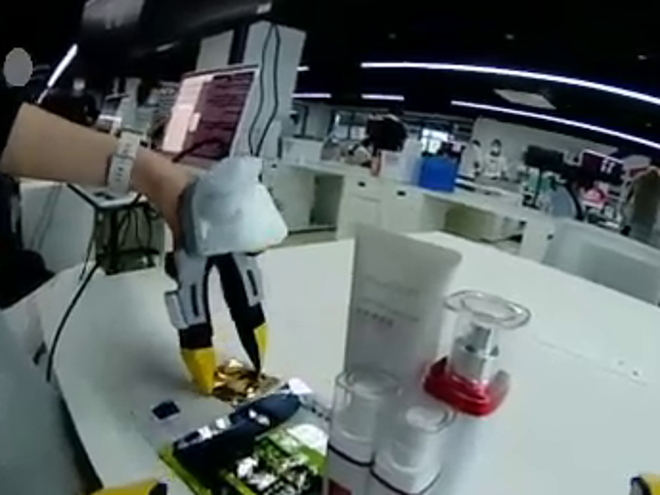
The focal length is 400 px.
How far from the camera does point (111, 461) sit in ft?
0.786

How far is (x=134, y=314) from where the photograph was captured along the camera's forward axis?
19.01 inches

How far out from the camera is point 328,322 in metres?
0.529

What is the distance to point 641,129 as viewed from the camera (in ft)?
12.836

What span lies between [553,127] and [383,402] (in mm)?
5637

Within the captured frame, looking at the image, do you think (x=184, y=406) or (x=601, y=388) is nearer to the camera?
(x=184, y=406)

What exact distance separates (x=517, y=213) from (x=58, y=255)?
2.666m

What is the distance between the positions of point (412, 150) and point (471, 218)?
825 millimetres

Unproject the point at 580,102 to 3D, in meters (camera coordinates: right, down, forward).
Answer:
(3.187, -2.081, 4.367)

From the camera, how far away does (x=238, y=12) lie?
0.582 meters

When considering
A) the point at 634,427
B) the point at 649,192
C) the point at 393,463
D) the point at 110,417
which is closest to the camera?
the point at 393,463

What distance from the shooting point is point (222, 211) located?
0.974 ft

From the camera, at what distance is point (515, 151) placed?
15.811ft

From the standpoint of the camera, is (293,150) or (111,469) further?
(293,150)

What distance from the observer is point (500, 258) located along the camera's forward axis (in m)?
1.034

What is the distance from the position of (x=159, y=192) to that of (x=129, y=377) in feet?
0.591

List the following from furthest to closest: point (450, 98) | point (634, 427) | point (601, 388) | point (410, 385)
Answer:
point (450, 98)
point (601, 388)
point (634, 427)
point (410, 385)

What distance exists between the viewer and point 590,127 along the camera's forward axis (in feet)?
14.271

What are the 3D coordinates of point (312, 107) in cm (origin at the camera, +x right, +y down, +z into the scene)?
(-30.2, -204.7, 567.2)

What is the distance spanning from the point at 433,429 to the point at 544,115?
5653mm

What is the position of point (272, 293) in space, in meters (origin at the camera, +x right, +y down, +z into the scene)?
(-0.088, 0.068, 0.609)

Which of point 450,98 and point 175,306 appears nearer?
point 175,306

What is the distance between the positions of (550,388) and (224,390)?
0.360 metres
